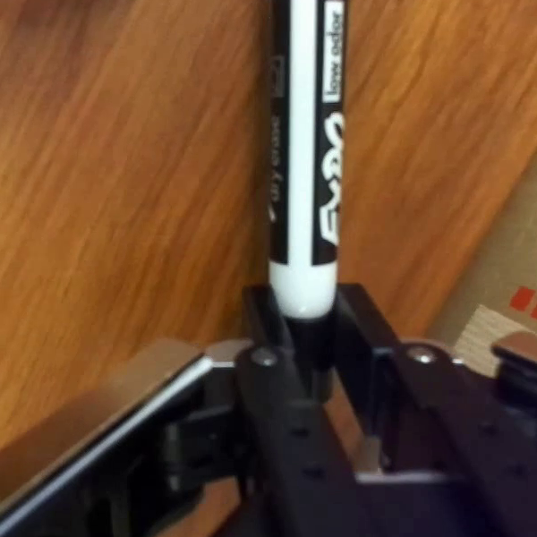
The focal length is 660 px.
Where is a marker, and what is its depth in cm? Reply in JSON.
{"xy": [308, 157], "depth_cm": 14.7}
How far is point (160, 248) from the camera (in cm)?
17.5
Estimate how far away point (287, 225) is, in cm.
15.3
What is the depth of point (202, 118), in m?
0.168
